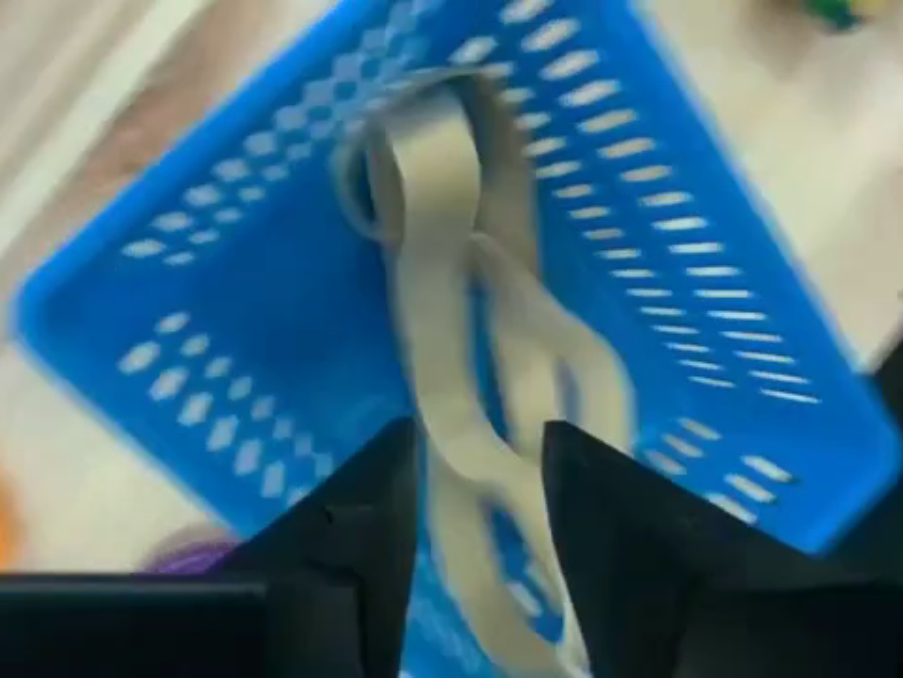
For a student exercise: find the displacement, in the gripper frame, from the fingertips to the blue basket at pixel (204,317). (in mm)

left 63 mm, then up 11 mm, then forward 46 mm

